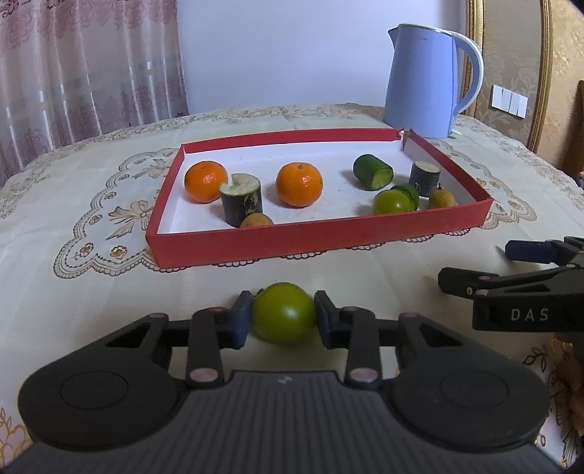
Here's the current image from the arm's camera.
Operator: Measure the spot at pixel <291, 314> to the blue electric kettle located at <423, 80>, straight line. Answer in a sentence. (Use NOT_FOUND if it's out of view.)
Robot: I get 49.9 centimetres.
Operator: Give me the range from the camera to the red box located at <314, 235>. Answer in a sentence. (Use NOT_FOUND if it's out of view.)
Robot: I'd estimate 19.2 centimetres.
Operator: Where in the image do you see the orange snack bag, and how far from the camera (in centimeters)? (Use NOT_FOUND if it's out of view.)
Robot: NOT_FOUND
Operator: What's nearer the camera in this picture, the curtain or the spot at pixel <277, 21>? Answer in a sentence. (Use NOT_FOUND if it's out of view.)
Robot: That's the curtain.
